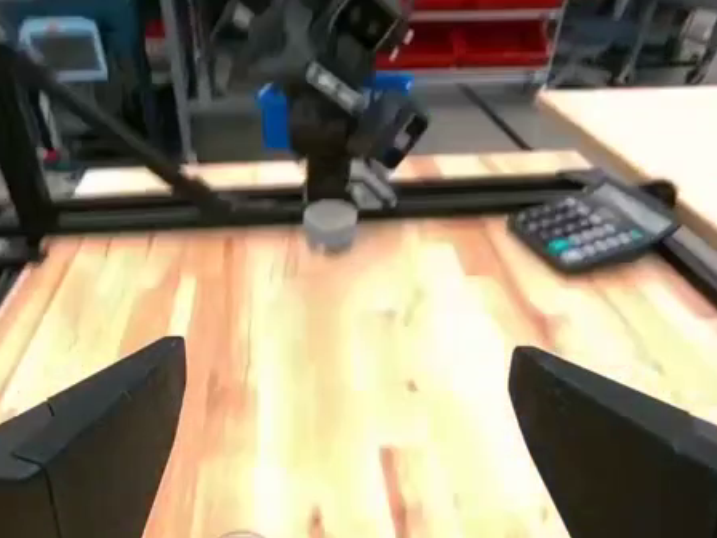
Query: By what amount is pixel x=589, y=74 deeper than pixel x=591, y=404? Give it in mm. Tell me briefly.
Result: Looks like 3525mm.
Query: Pixel x=570, y=301 or pixel x=20, y=383, which one's closer? Answer in a sentence.
Result: Pretty sure it's pixel x=20, y=383.
Query: What is the true 3D distance from pixel x=589, y=74 to pixel x=480, y=266? Give it in mm. Tell me briefly.
Result: Somewhere around 3571mm.
Query: is pixel x=336, y=269 closer than 300mm to the camera
(Y/N)
Result: N
Query: depth from camera for pixel x=480, y=266
Give it in mm. Tell me briefly.
Result: Maybe 584mm.
Query: i need the depth for pixel x=472, y=399
Give it in mm. Tell me briefly.
Result: Maybe 437mm.
